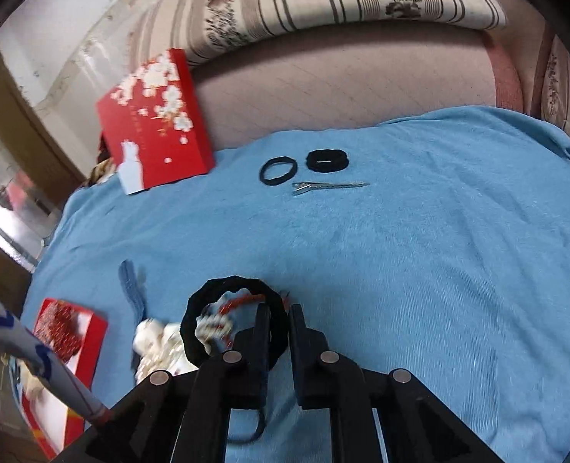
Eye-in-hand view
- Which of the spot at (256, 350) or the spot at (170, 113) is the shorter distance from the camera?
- The spot at (256, 350)
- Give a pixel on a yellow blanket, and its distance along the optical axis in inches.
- I don't see the yellow blanket anywhere in the frame.
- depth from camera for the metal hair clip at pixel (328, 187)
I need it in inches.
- 10.0in
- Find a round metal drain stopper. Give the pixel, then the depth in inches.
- This image doesn't seem to have a round metal drain stopper in it.
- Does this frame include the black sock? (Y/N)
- N
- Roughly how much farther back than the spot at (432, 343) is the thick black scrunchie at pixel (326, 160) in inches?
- 5.6in
